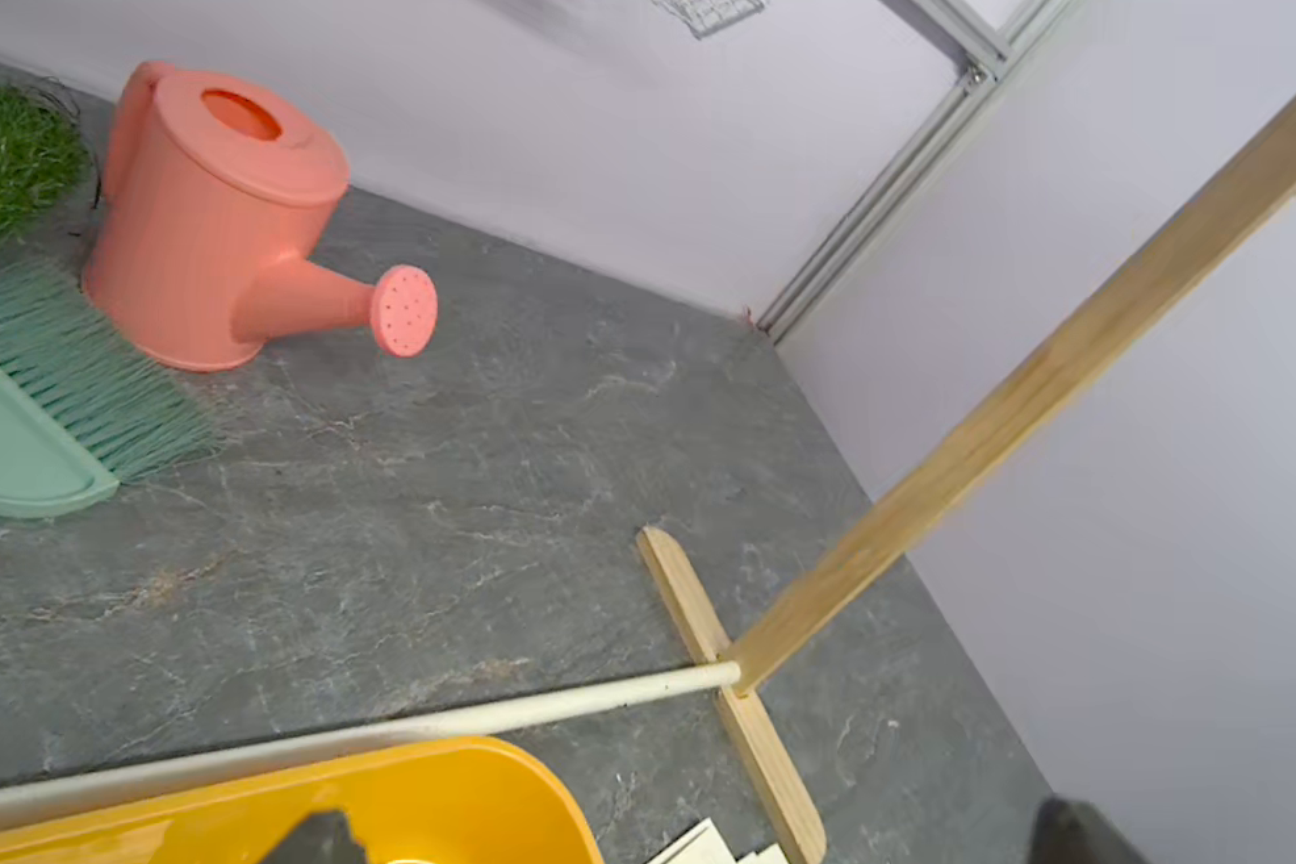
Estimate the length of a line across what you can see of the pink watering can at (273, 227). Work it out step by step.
Actual size ≈ 12.8 cm
Endpoints: (248, 358), (296, 109)
Apparent size = √((296 - 248)² + (358 - 109)²) = 254 px
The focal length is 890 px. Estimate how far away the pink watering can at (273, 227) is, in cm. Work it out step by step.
Depth = focal length · actual size / apparent size = 890 · 12.8 / 254 = 44.9 cm
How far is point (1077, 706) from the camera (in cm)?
79.9
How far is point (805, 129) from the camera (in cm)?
91.4
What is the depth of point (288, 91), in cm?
67.4
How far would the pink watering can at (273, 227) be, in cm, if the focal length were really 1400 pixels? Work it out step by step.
Depth = focal length · actual size / apparent size = 1400 · 12.8 / 254 = 70.6 cm
